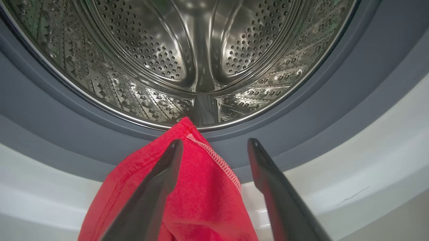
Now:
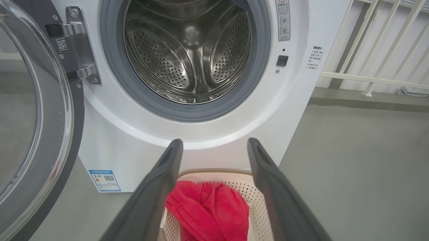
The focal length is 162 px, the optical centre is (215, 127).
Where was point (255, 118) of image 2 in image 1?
[326, 194]
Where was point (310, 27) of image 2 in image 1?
out of view
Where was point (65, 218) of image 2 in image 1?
out of view
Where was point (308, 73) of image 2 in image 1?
out of view
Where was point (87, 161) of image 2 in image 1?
out of view
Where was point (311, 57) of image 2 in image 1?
out of view
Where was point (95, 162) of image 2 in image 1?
out of view
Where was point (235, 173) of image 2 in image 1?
out of view
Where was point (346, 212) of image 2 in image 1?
out of view
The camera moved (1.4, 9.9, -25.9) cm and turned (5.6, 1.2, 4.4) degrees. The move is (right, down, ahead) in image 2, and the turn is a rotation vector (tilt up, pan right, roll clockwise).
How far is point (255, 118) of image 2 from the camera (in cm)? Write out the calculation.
Same point in image 1: (326, 194)
Lens distortion: small
Corrected for the turn = (326, 194) rotated by (-5.6, -1.2, -4.4) degrees = (331, 203)
Parallax in y = 203 - 118 = 85 px
Pixels from centre = 203 - 127 = 76 px
Depth = (focal length × move down - pixels from centre × move ahead) / parallax = (162 × 9.9 - 76 × (-25.9)) / 85 = (1603.8 - (-1968.4)) / 85 = 3572.2 / 85 = 42.0 cm
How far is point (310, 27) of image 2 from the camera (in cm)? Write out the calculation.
Same point in image 1: out of view, so can't triangulate
Depth by eye ≈ 29.2 cm
